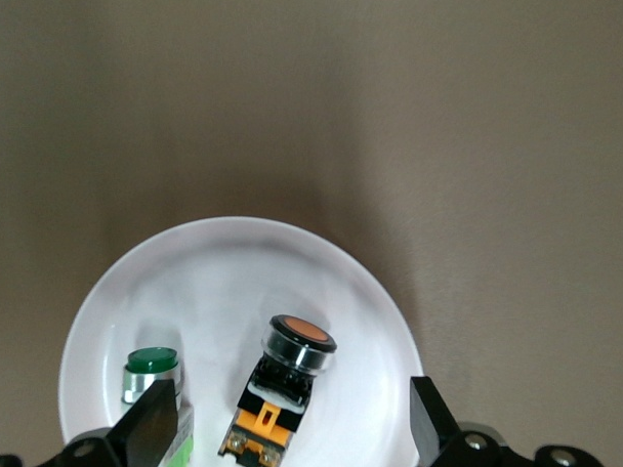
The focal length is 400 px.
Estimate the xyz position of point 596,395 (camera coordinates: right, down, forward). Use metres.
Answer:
(0.147, 0.084, 0.198)

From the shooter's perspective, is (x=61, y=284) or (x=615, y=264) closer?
(x=615, y=264)

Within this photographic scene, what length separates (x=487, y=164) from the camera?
202mm

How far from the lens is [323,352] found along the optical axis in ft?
0.594

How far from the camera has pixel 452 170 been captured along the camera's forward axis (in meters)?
0.203

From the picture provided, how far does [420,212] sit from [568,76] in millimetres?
101

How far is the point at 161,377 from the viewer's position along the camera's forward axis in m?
0.189

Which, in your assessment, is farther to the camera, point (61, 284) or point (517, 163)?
point (61, 284)

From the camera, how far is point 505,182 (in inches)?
7.90

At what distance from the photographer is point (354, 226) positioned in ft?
0.681

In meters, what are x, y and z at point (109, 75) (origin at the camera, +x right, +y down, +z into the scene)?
(-0.110, -0.086, 0.218)

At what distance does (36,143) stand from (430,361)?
0.804 ft

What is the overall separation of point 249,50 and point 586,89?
0.174 m

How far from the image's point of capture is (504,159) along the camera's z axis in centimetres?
20.1

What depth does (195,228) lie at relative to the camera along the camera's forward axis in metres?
0.199

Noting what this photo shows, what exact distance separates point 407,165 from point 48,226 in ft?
0.652

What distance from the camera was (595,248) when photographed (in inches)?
7.76

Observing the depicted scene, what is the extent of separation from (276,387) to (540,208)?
0.158 metres

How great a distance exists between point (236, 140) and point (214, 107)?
22mm

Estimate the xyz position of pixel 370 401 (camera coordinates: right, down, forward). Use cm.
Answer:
(3.1, 8.7, 20.3)
